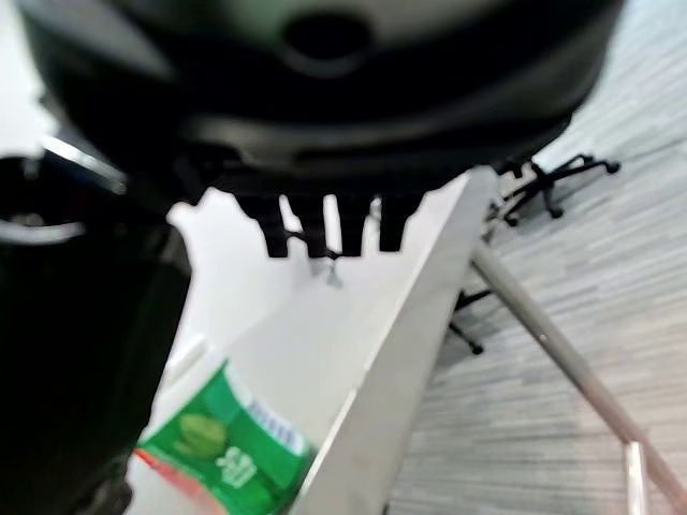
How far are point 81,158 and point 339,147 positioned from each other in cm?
4.5

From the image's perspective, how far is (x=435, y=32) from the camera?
0.04 meters

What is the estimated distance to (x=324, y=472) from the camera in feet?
0.44

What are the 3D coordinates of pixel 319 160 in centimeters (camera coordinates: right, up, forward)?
(-0.4, 2.1, 6.3)

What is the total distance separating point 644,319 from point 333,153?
1362 millimetres

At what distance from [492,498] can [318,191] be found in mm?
1288

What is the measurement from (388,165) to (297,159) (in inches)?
0.70

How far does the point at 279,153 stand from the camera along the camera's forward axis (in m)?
0.06

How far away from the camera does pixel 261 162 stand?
6.4cm

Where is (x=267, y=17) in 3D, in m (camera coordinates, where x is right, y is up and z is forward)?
(-0.010, 0.033, 0.042)

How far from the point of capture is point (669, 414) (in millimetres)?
771

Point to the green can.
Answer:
(231, 444)

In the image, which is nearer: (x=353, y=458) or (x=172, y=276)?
(x=172, y=276)

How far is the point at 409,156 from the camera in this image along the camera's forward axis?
6.1 cm

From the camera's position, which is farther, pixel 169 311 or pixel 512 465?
pixel 512 465

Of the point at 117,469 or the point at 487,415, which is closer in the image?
the point at 117,469

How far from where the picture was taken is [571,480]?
0.86m

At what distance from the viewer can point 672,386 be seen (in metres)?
0.81
